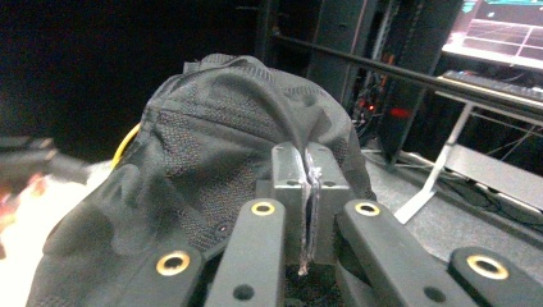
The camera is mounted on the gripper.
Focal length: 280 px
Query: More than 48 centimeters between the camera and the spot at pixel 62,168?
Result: no
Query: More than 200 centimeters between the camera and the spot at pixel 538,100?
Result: no
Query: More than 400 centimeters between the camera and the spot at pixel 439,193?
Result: no
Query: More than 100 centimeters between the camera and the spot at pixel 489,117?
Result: yes
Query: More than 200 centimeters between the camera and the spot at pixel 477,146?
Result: no
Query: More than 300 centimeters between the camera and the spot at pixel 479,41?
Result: no
